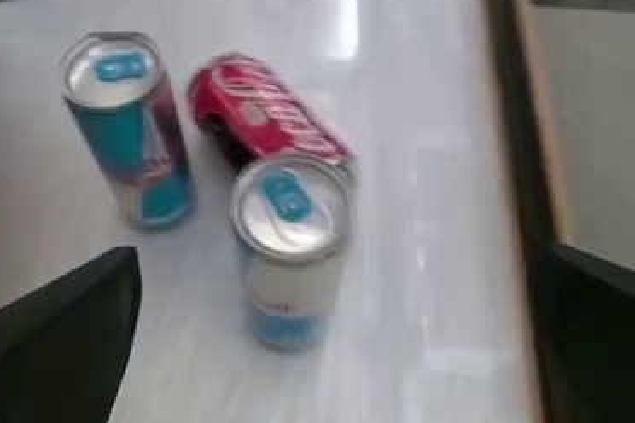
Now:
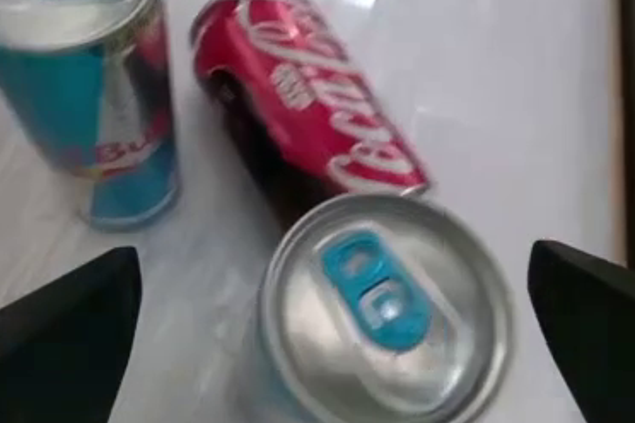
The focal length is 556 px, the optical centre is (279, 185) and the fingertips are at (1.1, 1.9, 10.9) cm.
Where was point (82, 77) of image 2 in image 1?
[130, 120]
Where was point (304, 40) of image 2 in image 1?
[258, 84]
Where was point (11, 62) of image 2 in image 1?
[91, 116]
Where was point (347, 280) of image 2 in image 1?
[273, 194]
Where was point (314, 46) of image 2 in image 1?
[265, 87]
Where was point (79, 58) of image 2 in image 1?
[128, 110]
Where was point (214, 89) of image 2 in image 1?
[206, 125]
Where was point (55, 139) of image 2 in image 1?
[116, 161]
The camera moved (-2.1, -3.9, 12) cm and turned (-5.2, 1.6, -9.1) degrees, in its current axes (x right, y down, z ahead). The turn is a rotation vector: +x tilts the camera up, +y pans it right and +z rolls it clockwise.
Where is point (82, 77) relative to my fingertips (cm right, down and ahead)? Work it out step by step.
In image 1: (130, 120)
Lens distortion: small
Corrected for the turn = (130, 120) rotated by (5.2, -1.6, 9.1) degrees = (127, 43)
Shift in x = 127 - 82 = 45 px
Pixels from centre = 127 - 279 = -152 px
Depth = (focal length * move right - pixels from centre * move ahead) / shift = (556 * (-2.1) - (-152) * 12) / 45 = (-1167.6 - (-1824)) / 45 = 656.4 / 45 = 14.6 cm
Right of the camera = (x - centre x) * depth / focal length = (82 - 279) * 14.6 / 556 = -5.2 cm
Down from the camera = (y - centre y) * depth / focal length = (77 - 185) * 14.6 / 556 = -2.8 cm
From the fingertips = (right, down, depth) - fingertips = (-5.2, -2.8, 14.6) - (1.1, 1.9, 10.9) = (-6.3, -4.7, 3.7) cm
Between the fingers? no
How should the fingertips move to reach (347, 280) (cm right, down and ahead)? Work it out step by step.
In image 1: (273, 194)
Lens distortion: small
Corrected for the turn = (273, 194) rotated by (5.2, -1.6, 9.1) degrees = (260, 141)
Shift in y = 141 - 280 = -139 px
Pixels from centre = 141 - 185 = -44 px
Depth = (focal length * move down - pixels from centre * move ahead) / shift = (556 * (-3.9) - (-44) * 12) / (-139) = (-2168.4 - (-528)) / (-139) = -1640.4 / (-139) = 11.8 cm
Right of the camera = (x - centre x) * depth / focal length = (347 - 279) * 11.8 / 556 = 1.4 cm
Down from the camera = (y - centre y) * depth / focal length = (280 - 185) * 11.8 / 556 = 2.0 cm
From the fingertips = (right, down, depth) - fingertips = (1.4, 2.0, 11.8) - (1.1, 1.9, 10.9) = (0.3, 0.1, 0.9) cm
Between the fingers? maybe
